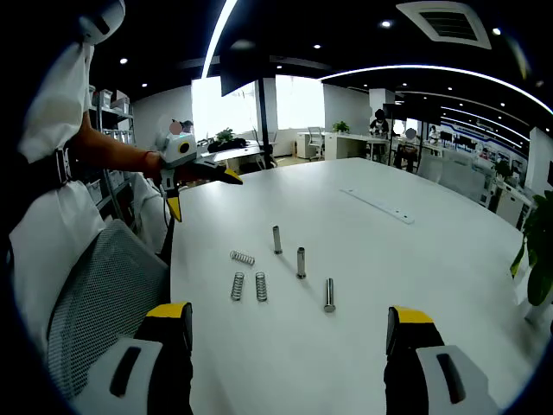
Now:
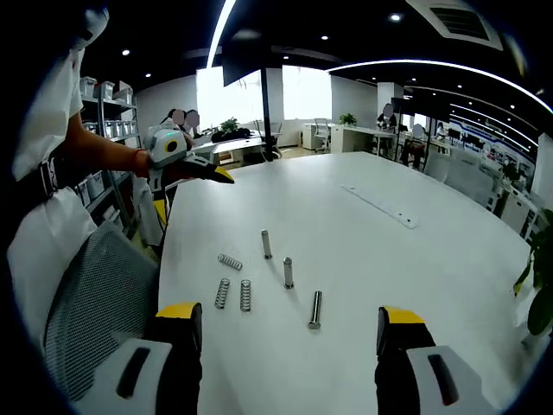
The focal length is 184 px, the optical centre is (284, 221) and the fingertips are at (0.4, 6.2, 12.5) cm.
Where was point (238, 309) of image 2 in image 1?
[254, 299]
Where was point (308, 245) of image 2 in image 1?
[313, 243]
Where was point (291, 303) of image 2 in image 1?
[304, 291]
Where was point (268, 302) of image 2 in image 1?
[282, 292]
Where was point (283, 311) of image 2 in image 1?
[297, 299]
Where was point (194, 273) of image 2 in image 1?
[206, 270]
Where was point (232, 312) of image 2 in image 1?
[249, 303]
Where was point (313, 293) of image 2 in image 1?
[325, 280]
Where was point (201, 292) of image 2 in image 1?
[213, 288]
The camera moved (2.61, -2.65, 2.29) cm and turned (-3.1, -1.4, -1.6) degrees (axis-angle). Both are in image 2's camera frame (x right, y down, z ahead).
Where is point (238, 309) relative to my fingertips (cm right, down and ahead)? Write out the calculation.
Same point in image 1: (254, 299)
Lens distortion: too large to triangulate
Depth by eye: about 24.9 cm
Right of the camera: about -7.0 cm
Down from the camera: about 13.1 cm
From the fingertips = (right, down, depth) - fingertips = (-7.0, 13.1, 24.9) - (0.4, 6.2, 12.5) = (-7.4, 6.9, 12.4) cm
If I closed now, would that point be between the fingertips? no
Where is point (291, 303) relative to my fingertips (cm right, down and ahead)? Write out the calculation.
Same point in image 1: (304, 291)
Lens distortion: too large to triangulate
Depth by eye: about 25.6 cm
Right of the camera: about 1.0 cm
Down from the camera: about 12.3 cm
From the fingertips = (right, down, depth) - fingertips = (1.0, 12.3, 25.6) - (0.4, 6.2, 12.5) = (0.6, 6.1, 13.1) cm
If I closed now, would that point be between the fingertips? no
